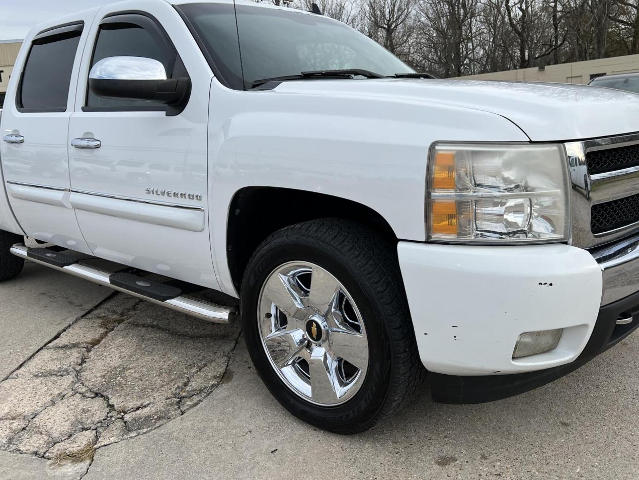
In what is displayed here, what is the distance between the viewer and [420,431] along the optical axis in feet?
7.42

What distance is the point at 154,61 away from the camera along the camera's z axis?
2407mm

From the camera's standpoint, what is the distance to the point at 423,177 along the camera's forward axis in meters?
1.71

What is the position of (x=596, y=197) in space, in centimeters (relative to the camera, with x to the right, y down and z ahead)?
(91, -14, 177)

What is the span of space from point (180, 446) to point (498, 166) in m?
1.65

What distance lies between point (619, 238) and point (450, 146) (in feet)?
2.51

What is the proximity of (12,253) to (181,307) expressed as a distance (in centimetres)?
227

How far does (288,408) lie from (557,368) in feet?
3.70

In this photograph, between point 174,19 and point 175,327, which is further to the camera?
point 175,327

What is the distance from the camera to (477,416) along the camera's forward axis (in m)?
2.36

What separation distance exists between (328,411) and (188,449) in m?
0.59

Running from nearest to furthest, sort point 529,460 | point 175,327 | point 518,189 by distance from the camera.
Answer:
point 518,189, point 529,460, point 175,327

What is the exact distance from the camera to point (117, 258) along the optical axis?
3.12 m

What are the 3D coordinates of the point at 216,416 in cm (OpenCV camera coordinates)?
(-46, 78, 246)

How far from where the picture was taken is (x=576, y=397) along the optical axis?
241 cm

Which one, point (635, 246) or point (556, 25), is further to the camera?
point (556, 25)

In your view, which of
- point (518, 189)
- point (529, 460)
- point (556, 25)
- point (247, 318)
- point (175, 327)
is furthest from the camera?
point (556, 25)

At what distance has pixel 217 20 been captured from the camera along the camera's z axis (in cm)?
273

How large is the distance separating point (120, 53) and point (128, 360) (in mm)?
1687

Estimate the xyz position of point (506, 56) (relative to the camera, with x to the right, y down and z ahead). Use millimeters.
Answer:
(12764, -12467, 36681)

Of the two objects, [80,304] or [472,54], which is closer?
[80,304]

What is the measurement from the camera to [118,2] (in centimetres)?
306

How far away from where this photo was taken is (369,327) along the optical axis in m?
1.97
